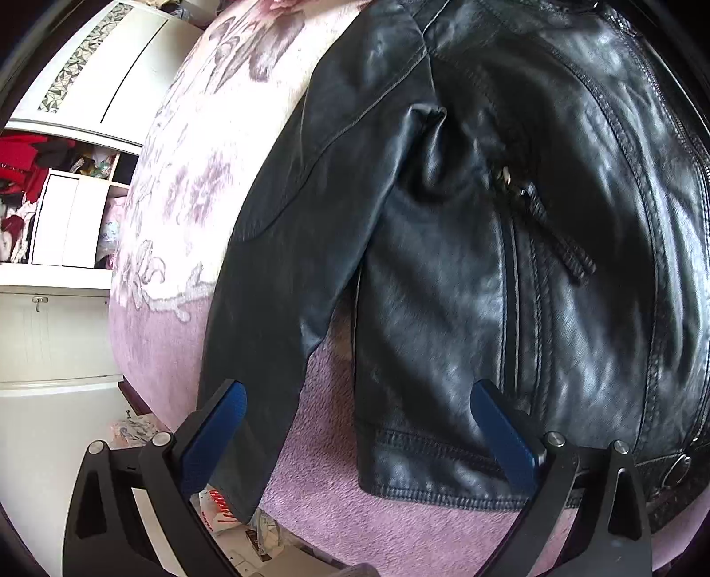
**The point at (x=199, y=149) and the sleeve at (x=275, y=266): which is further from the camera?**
point at (x=199, y=149)

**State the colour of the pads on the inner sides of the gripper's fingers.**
The pads are dark blue.

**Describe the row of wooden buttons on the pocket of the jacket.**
The jacket's pocket has no wooden buttons; it has a zipper with a dangling pull.

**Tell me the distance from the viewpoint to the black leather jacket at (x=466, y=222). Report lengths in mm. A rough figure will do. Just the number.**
137

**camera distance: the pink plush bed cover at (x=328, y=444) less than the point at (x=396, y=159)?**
No

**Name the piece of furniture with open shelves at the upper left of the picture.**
It is a white cabinet or wardrobe with clothes and other items on its shelves.

